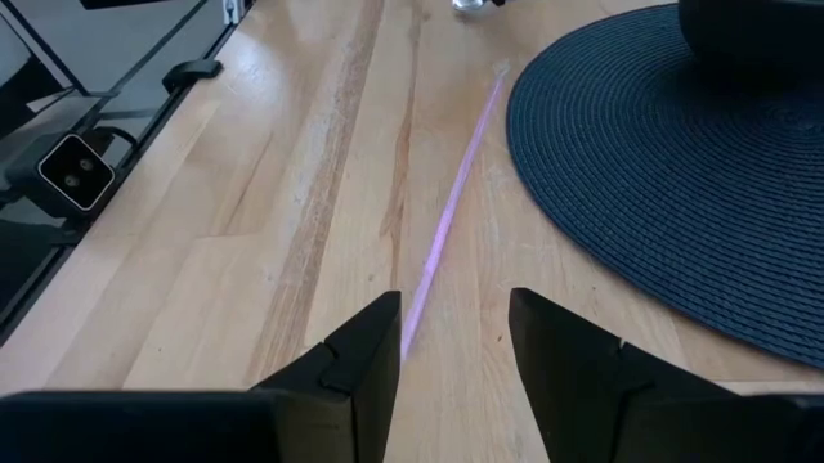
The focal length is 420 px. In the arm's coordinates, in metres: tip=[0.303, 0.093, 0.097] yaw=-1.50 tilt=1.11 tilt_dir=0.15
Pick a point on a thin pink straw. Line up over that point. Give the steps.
Thin pink straw: at (413, 319)
Spot straight below the gripper: (473, 431)
Error right in the picture: about -0.026 m
Error up in the picture: about 0.057 m
Picture right, in the arm's axes = (cos(yaw), sin(yaw)) = (cos(-1.50), sin(-1.50)) = (0.071, -0.997)
Picture up, in the arm's axes = (-sin(yaw), cos(yaw)) = (0.997, 0.071)
Move = error right * picture right + error up * picture up = -0.026 * (0.071, -0.997) + 0.057 * (0.997, 0.071) = (0.055, 0.030) m
New position = tip + move = (0.303, 0.093) + (0.055, 0.030) = (0.358, 0.123) m
Distance to move = sqrt(0.055^2 + 0.030^2) = 0.063 m
Lined up to begin with (within 0.02 m)? 0.063 >= 0.02, so no
